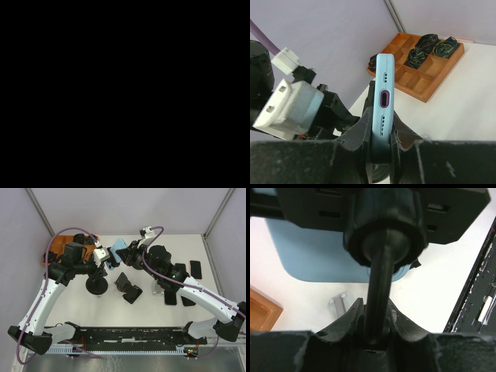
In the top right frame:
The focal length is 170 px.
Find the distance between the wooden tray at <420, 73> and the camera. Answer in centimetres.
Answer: about 63.6 cm
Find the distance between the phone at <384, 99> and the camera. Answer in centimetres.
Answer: about 10.2 cm
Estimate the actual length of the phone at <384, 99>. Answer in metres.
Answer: about 0.069 m
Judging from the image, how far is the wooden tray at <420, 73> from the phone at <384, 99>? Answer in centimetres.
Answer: about 55.9 cm
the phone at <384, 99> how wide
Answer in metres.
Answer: about 0.012 m
